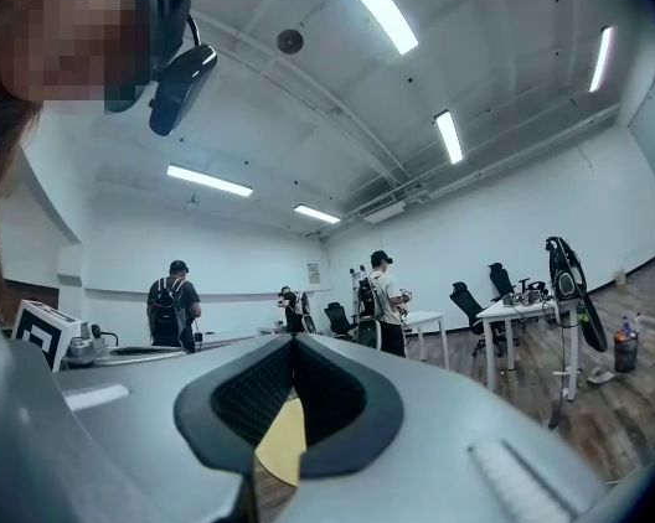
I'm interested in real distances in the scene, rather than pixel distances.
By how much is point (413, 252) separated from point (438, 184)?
4.517 feet

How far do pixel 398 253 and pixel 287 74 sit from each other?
3.585 meters

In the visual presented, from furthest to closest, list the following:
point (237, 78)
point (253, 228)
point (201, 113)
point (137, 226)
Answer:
point (253, 228) → point (137, 226) → point (201, 113) → point (237, 78)

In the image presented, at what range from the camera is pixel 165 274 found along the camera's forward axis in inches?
92.81

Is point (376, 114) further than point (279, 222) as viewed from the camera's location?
No

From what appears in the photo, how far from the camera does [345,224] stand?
477.6 centimetres

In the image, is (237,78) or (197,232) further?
(197,232)

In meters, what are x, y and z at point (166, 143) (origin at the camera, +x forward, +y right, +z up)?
(1.578, -2.014, 1.497)

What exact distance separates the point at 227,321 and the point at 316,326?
2076 millimetres

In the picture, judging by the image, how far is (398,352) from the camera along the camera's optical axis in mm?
1749

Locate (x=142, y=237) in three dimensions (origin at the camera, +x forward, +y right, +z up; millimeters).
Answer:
(2112, -2923, 320)

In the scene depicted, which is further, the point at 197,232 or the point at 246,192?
the point at 197,232

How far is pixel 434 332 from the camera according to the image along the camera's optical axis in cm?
337.9

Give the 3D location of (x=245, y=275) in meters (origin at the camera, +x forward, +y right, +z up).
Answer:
(3.403, -1.582, -0.298)

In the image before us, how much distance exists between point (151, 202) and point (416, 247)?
498.2 centimetres

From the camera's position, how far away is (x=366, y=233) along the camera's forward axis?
4387 mm

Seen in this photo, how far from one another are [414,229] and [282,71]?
136.20 inches

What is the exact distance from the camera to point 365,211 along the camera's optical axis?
154.04 inches

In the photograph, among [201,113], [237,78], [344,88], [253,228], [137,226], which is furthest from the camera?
[253,228]

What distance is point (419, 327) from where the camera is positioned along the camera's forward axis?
8.307 feet

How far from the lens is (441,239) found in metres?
3.340

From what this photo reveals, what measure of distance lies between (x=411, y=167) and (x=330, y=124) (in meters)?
2.085

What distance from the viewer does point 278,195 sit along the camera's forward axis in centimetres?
328.7
